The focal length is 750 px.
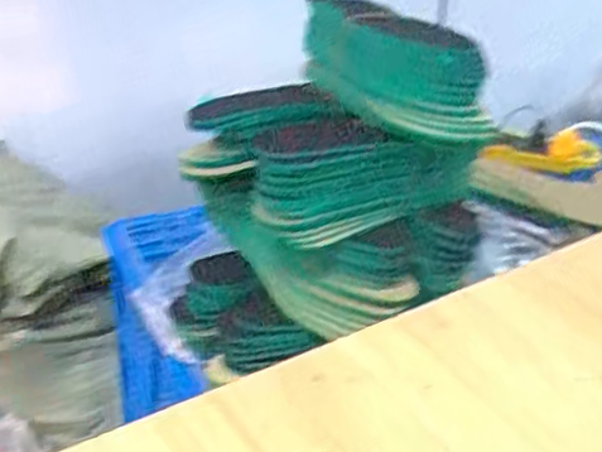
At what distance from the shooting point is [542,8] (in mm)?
1840

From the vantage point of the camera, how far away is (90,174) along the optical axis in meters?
2.05

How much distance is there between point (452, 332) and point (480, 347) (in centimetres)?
2.4

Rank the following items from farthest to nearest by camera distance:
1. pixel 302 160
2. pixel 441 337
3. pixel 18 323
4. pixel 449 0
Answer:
1. pixel 449 0
2. pixel 18 323
3. pixel 302 160
4. pixel 441 337

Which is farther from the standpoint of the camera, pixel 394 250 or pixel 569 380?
pixel 394 250

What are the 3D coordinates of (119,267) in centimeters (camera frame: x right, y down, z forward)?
(-28.2, 6.4, 118.2)

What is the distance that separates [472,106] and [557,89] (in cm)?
134.5

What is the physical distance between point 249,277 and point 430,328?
303 mm

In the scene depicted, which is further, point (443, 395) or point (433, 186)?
point (433, 186)

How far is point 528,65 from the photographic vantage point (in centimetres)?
190.0

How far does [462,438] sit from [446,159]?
1.098 ft

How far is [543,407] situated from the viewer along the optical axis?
0.51m

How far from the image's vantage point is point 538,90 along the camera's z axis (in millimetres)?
1936

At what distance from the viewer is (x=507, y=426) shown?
493 mm

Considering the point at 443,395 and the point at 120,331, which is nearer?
the point at 443,395

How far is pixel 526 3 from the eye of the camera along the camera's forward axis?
1.82m

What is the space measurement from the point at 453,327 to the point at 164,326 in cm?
40.7

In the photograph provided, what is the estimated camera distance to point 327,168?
71.2 centimetres

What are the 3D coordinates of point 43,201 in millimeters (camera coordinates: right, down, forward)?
(-510, -49, 1515)

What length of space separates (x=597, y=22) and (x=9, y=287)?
154.0cm

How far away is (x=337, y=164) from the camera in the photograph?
0.71 meters

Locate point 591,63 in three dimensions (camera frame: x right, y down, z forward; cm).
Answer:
(76.2, -42.6, 193.4)

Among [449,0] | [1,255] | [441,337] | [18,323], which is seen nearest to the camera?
[441,337]
